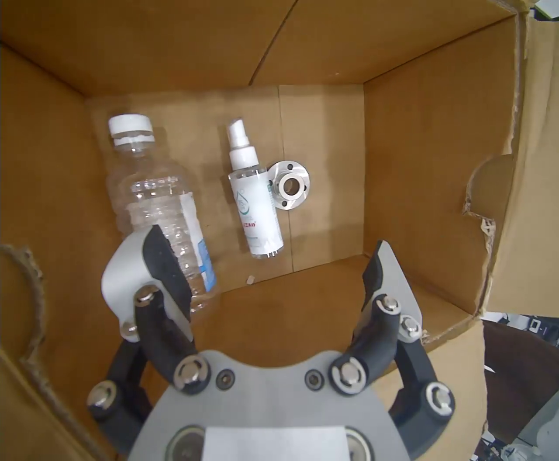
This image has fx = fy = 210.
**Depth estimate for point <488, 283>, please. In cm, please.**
16.2 cm

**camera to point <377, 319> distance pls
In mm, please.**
75 mm

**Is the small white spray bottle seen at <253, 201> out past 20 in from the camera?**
No

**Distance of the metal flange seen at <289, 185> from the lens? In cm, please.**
24.3 cm

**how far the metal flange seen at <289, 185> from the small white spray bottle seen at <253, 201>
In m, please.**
0.059 m

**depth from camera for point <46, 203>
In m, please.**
0.110 m

